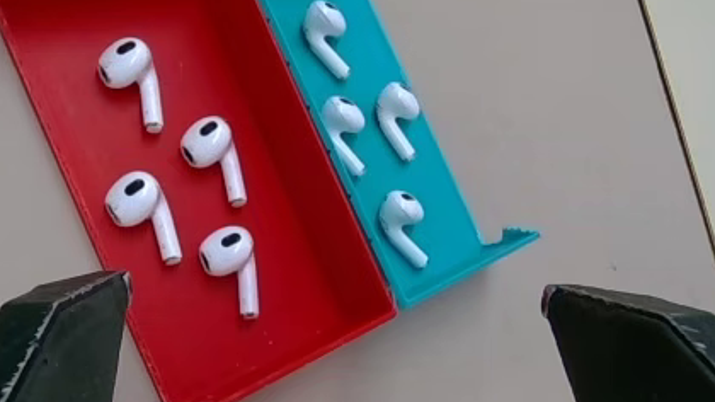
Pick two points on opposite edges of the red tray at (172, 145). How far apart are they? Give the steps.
Actual span: about 7.8 cm
Edges: (70, 191), (296, 90)
Apparent span = sqrt((296 - 70)^2 + (191 - 90)^2) = 248 px
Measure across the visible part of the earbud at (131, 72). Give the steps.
Actual span: about 2.3 cm
Edges: (108, 47), (161, 103)
Apparent span = sqrt((161 - 108)^2 + (103 - 47)^2) = 77 px
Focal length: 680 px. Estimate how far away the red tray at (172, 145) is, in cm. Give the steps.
Distance from the camera = focal length * actual span / apparent span = 680 * 7.8 / 248 = 21.4 cm
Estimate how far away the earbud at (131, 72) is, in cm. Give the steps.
Distance from the camera = focal length * actual span / apparent span = 680 * 2.3 / 77 = 20.3 cm
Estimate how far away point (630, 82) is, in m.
0.34
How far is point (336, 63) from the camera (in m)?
0.26
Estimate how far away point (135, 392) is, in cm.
20.2
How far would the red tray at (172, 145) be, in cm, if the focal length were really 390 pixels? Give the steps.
Distance from the camera = focal length * actual span / apparent span = 390 * 7.8 / 248 = 12.3 cm
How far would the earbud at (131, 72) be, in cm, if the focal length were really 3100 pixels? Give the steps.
Distance from the camera = focal length * actual span / apparent span = 3100 * 2.3 / 77 = 92.6 cm
